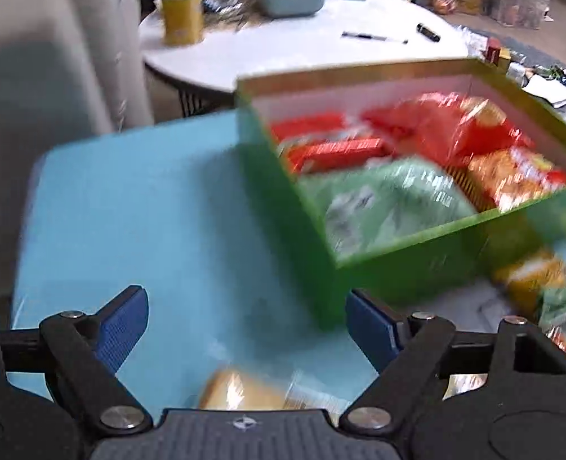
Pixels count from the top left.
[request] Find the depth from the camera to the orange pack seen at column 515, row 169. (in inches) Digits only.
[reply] 12.0
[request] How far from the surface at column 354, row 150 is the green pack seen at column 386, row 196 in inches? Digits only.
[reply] 2.6
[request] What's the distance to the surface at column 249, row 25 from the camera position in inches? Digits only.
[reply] 33.5
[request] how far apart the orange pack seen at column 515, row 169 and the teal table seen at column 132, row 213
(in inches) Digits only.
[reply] 12.3
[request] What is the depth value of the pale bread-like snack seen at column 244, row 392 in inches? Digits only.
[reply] 7.8
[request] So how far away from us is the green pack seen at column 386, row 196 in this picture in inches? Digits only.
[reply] 10.6
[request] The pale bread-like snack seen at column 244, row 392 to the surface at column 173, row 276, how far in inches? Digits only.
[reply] 4.3
